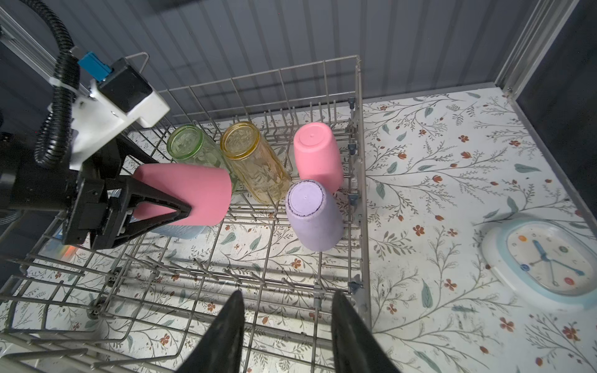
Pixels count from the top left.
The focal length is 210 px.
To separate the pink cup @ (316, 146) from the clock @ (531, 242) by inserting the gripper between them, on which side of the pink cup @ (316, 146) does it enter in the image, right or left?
right
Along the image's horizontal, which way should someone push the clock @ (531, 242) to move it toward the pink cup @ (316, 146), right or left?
left
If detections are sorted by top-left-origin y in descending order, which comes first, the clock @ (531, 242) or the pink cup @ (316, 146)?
the clock
